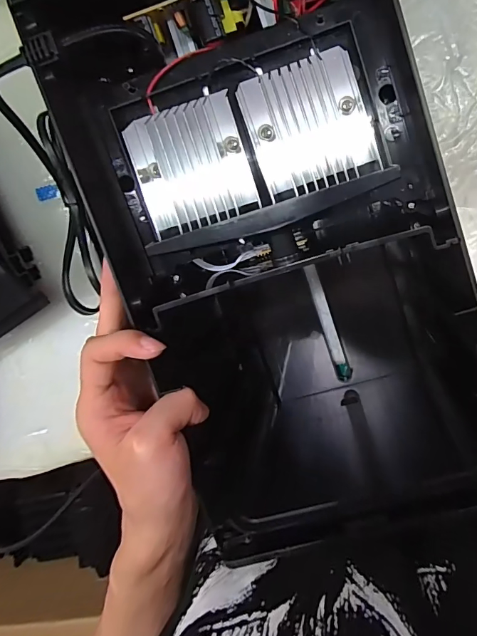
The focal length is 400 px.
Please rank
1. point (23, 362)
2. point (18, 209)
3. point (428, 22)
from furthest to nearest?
point (23, 362) > point (18, 209) > point (428, 22)

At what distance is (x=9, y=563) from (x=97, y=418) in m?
1.217

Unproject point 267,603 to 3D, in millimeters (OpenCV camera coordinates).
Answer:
(21, 151, 268)

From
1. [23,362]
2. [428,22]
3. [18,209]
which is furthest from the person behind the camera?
[23,362]

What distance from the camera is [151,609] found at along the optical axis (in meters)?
0.321

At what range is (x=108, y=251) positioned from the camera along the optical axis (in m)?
0.238

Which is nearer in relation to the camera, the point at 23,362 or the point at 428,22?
the point at 428,22

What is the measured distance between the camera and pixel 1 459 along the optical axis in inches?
19.45

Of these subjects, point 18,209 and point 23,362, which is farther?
point 23,362

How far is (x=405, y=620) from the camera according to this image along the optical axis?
0.234 m

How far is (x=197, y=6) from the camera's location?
207 mm

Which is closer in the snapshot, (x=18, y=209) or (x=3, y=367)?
(x=18, y=209)

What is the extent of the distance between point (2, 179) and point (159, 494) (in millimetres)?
309

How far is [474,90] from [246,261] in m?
0.229

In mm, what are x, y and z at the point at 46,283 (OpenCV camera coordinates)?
(-177, -44, 410)

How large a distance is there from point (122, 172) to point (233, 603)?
10.40 inches

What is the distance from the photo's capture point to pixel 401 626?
23.0 centimetres

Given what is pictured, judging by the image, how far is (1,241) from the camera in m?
0.371

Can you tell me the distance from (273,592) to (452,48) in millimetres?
392

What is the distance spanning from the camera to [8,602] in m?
1.278

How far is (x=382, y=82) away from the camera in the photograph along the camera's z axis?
20.1 cm

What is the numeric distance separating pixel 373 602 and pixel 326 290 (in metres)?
0.202

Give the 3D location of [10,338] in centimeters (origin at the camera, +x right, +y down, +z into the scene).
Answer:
(-21.5, 0.6, 43.9)
